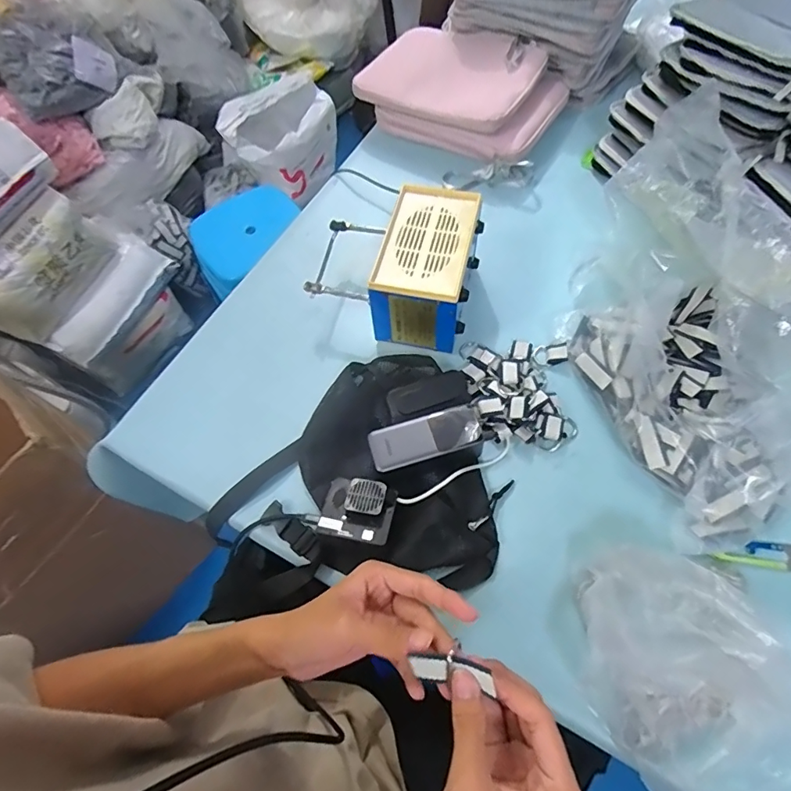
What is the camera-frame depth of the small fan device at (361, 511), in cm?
52.8
